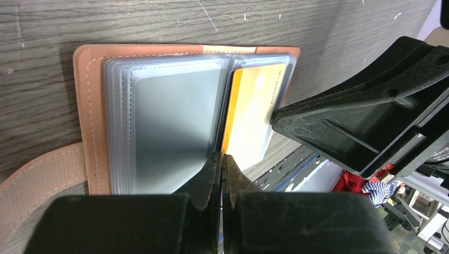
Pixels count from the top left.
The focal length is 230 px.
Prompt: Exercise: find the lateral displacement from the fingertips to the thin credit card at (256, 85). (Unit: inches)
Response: right: 0.9in

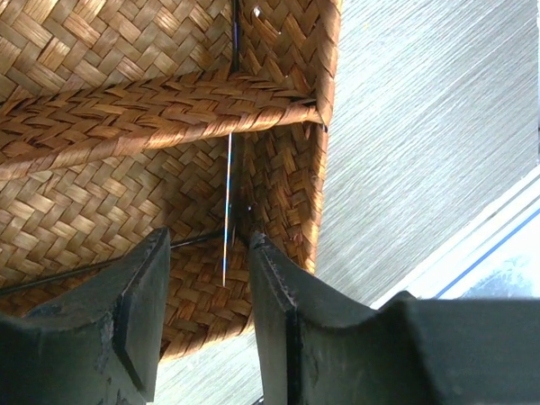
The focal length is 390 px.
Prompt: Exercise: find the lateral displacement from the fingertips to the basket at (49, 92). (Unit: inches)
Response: left: 2.8in

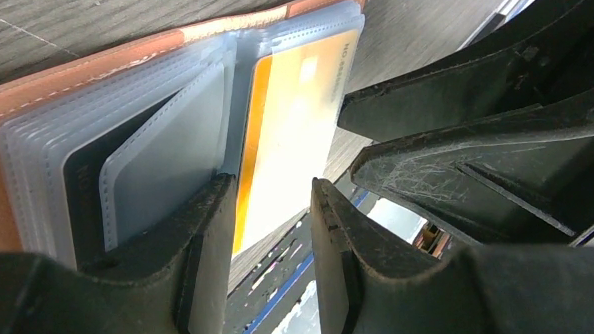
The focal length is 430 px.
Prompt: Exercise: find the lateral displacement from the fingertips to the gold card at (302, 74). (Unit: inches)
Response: right: 0.4in

